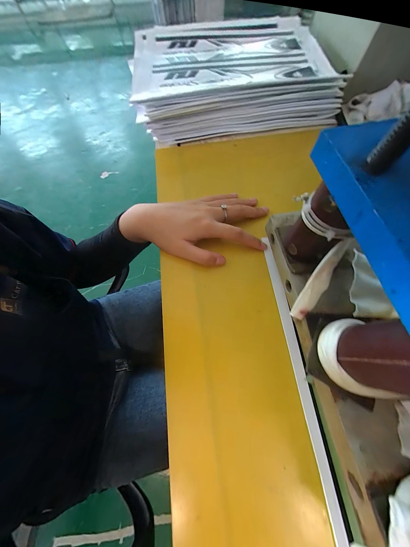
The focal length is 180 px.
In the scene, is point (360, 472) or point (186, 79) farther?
point (186, 79)

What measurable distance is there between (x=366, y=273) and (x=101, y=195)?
174.3 cm

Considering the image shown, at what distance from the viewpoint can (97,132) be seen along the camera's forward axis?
1.658 m

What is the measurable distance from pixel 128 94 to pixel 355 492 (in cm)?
282.8

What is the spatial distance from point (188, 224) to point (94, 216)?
1.563 metres

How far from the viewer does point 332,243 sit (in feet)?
0.465

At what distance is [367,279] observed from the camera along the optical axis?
17.1cm

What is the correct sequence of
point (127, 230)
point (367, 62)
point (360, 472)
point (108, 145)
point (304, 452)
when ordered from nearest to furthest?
1. point (360, 472)
2. point (304, 452)
3. point (127, 230)
4. point (367, 62)
5. point (108, 145)

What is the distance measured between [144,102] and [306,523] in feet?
1.755

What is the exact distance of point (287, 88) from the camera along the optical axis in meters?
0.278

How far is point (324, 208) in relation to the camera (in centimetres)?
12.4

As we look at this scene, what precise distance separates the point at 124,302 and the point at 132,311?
1.42 inches

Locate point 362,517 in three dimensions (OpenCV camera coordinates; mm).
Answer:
(110, 169, 126)

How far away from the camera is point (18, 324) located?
0.362 m

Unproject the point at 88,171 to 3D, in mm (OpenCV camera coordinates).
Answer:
(-1001, -872, 1553)

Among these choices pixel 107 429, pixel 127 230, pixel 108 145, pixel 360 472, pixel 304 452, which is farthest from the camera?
pixel 108 145

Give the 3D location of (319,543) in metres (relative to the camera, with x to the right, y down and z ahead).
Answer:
(0.088, 0.209, 0.140)

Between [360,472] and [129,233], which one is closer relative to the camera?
[360,472]

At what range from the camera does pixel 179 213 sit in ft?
0.734

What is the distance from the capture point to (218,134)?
0.326 meters

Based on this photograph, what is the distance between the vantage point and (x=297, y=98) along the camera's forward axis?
0.963ft

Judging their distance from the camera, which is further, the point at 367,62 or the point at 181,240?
the point at 367,62

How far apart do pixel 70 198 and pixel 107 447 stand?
69.21 inches
